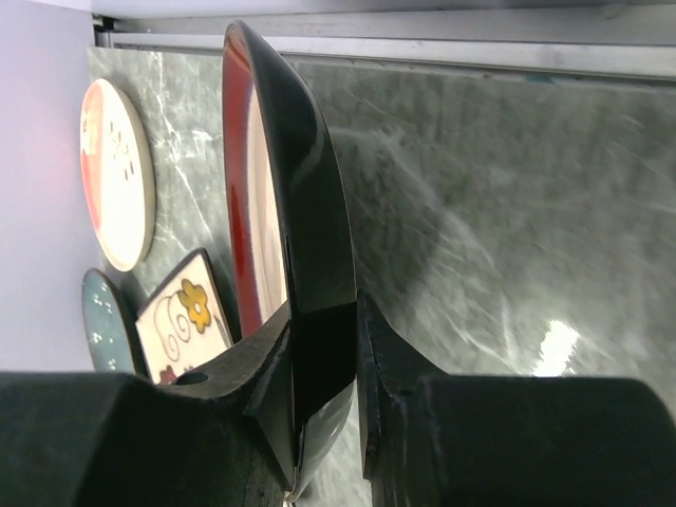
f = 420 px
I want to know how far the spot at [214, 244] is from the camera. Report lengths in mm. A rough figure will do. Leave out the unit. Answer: 337
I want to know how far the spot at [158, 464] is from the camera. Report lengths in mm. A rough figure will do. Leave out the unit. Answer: 44
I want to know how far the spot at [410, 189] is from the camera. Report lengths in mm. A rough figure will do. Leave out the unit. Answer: 195
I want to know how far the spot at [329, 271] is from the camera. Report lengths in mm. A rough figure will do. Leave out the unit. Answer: 118
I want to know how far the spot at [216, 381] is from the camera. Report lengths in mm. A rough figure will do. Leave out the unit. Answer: 71
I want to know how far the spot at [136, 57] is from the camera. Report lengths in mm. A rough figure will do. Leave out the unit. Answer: 396
